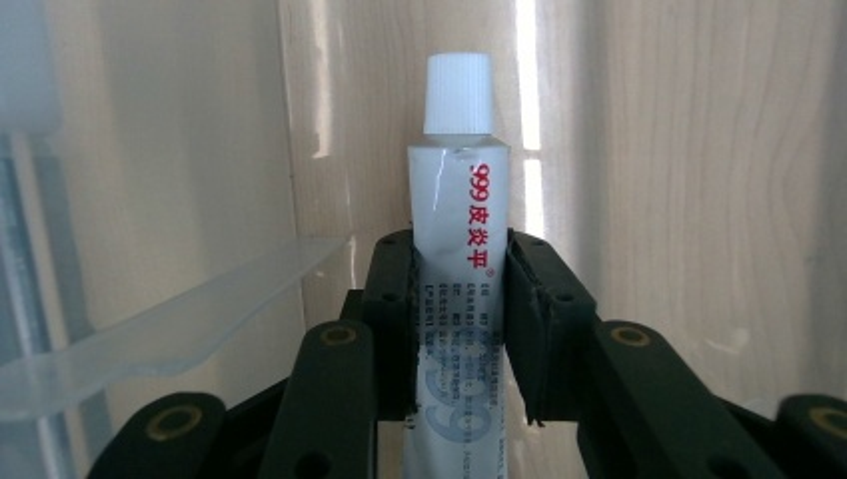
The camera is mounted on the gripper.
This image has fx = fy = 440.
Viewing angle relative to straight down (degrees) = 10
